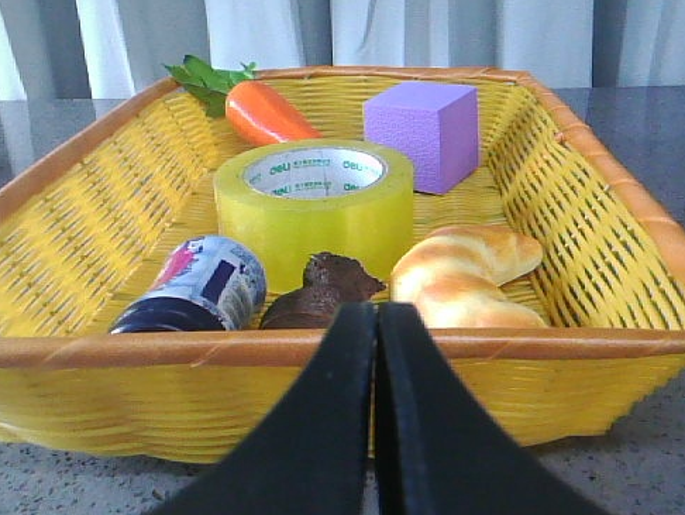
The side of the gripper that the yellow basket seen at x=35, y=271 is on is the left.
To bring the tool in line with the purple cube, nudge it right.
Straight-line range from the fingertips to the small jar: 180 mm.
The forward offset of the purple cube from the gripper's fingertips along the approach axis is 341 mm.
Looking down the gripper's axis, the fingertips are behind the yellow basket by 176 mm.
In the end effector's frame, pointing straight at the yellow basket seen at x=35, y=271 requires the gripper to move down.
